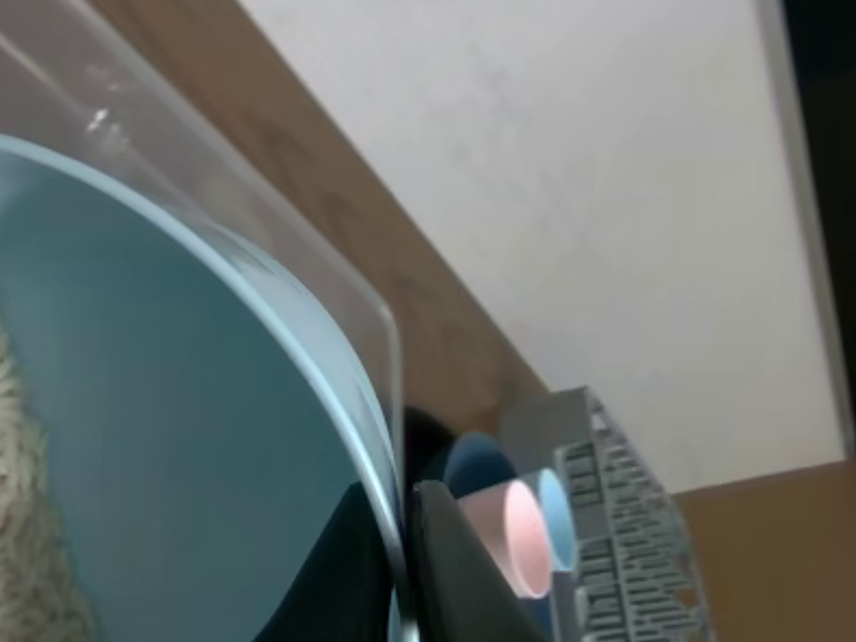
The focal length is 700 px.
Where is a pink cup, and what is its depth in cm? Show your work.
Location: (502, 509)
Opposite edges: (491, 490), (543, 594)
Apparent span = √((543 - 491)² + (594 - 490)²) = 116 px
Actual span ≈ 8.1 cm
Distance from the camera = focal length × actual span / apparent span = 700 × 8.1 / 116 = 48.9 cm
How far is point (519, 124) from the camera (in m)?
0.621
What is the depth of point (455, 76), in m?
0.585
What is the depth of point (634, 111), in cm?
61.2
